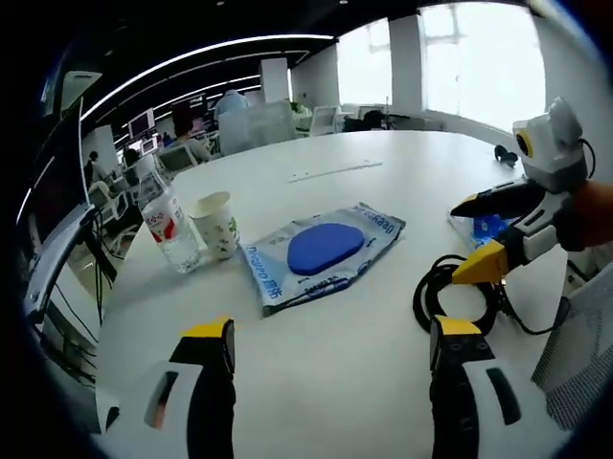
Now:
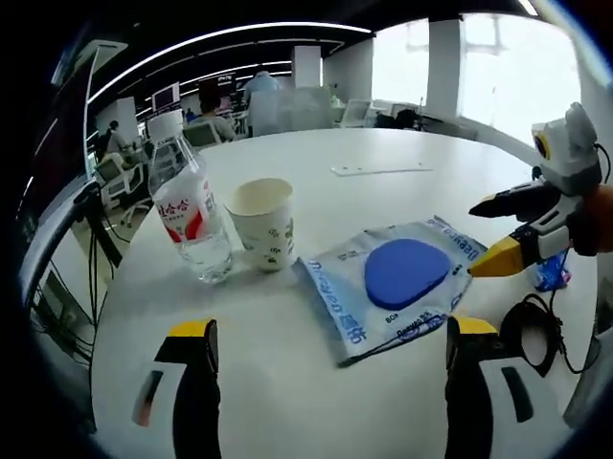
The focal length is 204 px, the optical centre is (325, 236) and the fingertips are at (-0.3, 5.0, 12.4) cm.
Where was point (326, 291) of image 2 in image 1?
[256, 265]
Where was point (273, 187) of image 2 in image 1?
[221, 198]
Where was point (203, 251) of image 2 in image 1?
[178, 249]
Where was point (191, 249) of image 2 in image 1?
[169, 246]
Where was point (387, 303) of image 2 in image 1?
[300, 270]
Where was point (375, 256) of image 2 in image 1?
[297, 238]
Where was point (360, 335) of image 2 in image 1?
[277, 292]
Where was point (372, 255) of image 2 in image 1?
[294, 238]
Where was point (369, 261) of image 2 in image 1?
[291, 242]
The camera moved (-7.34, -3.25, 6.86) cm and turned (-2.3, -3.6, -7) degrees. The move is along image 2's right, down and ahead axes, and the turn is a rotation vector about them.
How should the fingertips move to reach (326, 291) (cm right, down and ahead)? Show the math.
In image 1: (256, 265)
Lens distortion: too large to triangulate
Estimated depth ≈ 17.5 cm
Right of the camera ≈ 0.0 cm
Down from the camera ≈ 4.9 cm
Offset = (right, down, depth) - fingertips = (0.0, 4.9, 17.5) - (-0.3, 5.0, 12.4) = (0.3, -0.1, 5.1) cm
Between the fingers? no
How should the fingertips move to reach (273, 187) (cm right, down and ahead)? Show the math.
In image 1: (221, 198)
Lens distortion: too large to triangulate
Estimated depth ≈ 20.3 cm
Right of the camera ≈ -5.5 cm
Down from the camera ≈ -5.0 cm
Offset = (right, down, depth) - fingertips = (-5.5, -5.0, 20.3) - (-0.3, 5.0, 12.4) = (-5.2, -10.0, 7.9) cm
Between the fingers? no
